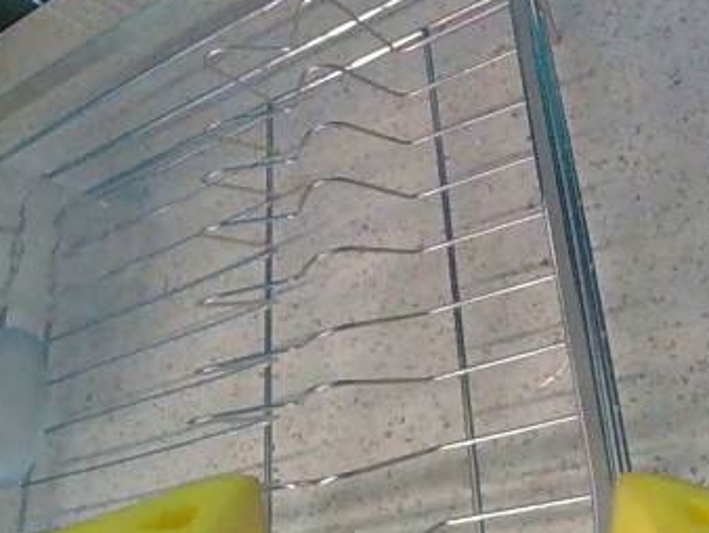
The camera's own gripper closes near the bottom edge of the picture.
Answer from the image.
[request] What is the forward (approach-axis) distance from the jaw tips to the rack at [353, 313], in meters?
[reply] 0.292 meters
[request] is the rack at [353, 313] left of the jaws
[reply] yes
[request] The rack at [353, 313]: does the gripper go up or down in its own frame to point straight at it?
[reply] down
